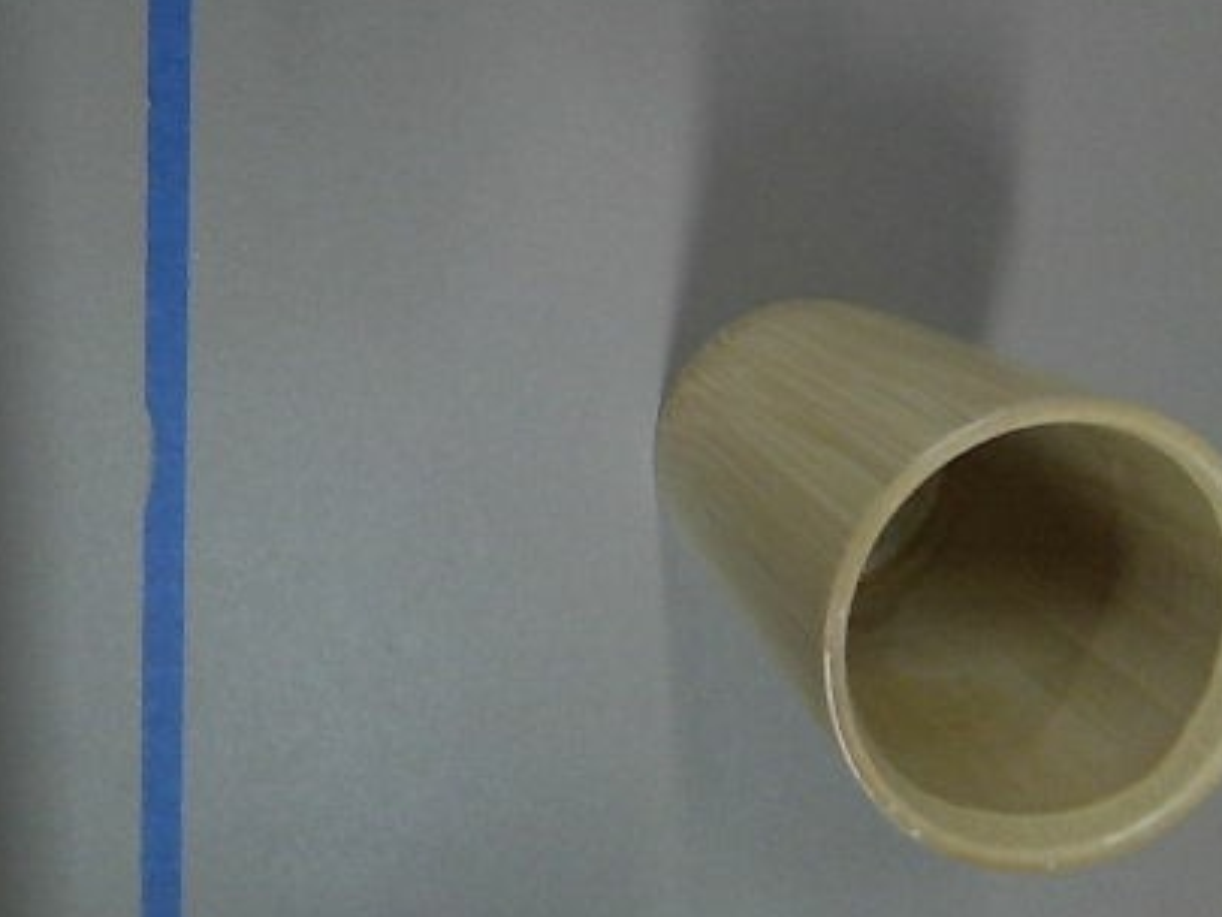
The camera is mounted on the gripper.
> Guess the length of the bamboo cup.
I'd guess 13.6 centimetres.
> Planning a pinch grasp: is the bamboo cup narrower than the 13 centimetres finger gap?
yes
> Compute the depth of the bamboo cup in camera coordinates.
Approximately 32.3 centimetres.
